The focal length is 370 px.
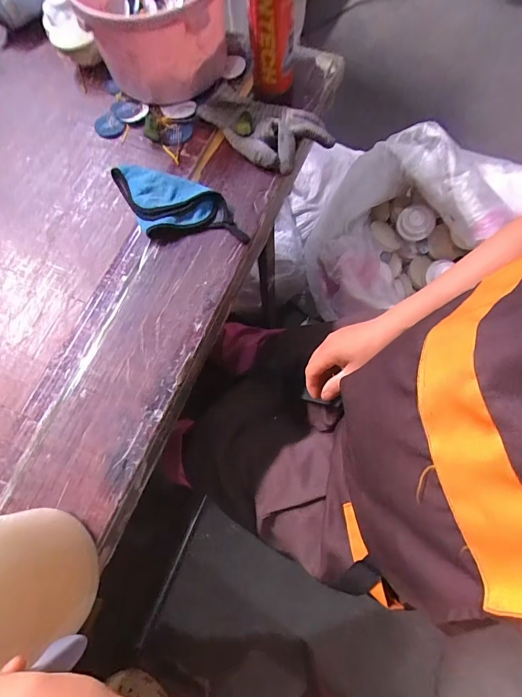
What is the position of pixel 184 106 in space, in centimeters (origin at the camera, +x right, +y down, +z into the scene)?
(-11.3, -35.8, 54.3)

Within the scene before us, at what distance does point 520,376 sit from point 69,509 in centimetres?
44.9

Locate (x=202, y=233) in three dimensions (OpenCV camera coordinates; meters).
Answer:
(-0.082, -0.161, 0.515)

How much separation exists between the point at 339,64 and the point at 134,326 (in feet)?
1.63

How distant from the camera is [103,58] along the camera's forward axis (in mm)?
556

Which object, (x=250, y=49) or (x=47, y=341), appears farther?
(x=250, y=49)

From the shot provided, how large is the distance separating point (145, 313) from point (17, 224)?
0.847 feet

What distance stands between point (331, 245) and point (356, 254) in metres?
0.05

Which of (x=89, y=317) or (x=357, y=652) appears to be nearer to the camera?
(x=89, y=317)

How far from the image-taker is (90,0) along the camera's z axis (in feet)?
1.89

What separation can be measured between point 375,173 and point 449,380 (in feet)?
2.08

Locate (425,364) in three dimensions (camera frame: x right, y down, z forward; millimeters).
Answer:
(111, 11, 249)

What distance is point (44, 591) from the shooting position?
0.35 m

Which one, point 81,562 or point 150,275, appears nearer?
point 81,562

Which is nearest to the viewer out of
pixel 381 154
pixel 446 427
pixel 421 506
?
pixel 446 427

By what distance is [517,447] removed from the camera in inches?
7.32

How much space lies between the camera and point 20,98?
0.63m

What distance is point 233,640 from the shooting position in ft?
2.94

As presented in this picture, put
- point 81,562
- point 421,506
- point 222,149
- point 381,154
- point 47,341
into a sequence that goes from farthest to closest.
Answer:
1. point 381,154
2. point 222,149
3. point 47,341
4. point 81,562
5. point 421,506

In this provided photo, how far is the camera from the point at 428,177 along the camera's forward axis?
0.69 metres

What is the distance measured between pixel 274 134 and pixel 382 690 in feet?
3.87

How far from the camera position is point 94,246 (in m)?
0.52

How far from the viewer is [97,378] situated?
459mm
